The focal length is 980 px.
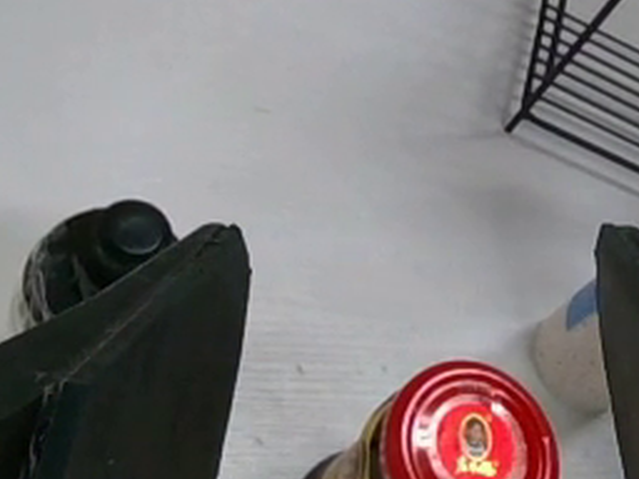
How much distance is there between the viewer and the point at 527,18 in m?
0.648

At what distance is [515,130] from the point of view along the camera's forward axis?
595 millimetres

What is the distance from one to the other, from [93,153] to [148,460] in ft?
1.338

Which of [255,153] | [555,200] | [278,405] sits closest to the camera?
[278,405]

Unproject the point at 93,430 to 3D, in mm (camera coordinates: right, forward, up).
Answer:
(-20, 93, -17)

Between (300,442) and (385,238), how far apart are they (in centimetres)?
12.2

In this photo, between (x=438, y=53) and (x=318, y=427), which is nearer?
(x=318, y=427)

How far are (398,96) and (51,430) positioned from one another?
50.9 centimetres

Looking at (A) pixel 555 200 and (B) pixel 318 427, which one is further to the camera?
(A) pixel 555 200

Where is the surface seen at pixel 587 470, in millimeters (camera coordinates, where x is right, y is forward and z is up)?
(138, 502, -118)

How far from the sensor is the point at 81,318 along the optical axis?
4.31 inches

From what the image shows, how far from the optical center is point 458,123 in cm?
58.3

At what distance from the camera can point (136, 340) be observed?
0.341 ft

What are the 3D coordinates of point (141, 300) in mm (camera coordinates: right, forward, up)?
(-19, 114, -6)

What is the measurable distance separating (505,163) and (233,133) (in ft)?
0.544

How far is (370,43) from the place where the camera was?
590 millimetres

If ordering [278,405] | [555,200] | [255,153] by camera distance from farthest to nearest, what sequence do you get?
[555,200] → [255,153] → [278,405]

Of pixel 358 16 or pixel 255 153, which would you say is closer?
pixel 255 153

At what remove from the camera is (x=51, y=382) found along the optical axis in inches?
3.60

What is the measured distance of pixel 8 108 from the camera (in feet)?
1.630

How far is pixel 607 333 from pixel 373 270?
1.258 ft

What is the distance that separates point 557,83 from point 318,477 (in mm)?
323

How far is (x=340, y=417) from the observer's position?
476 mm
